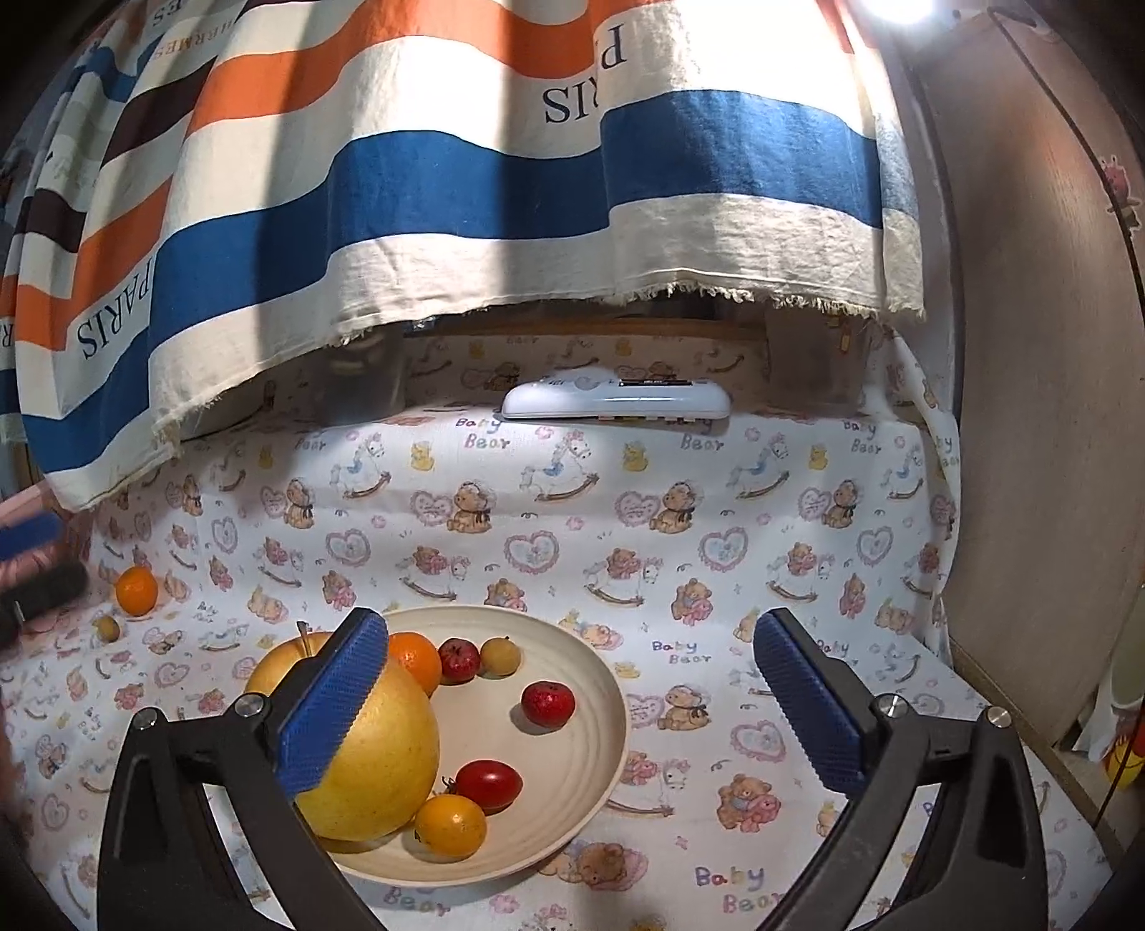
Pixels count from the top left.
> please estimate depth for the white remote located at (x=582, y=392)
Report lengths in centimetres.
25.8
> What's the end-to-end length of the white remote located at (x=582, y=392)? Report lengths in centimetres.
13.4
> distance from camera to the plate located at (x=570, y=770)? Report lengths in centimetres.
17.4
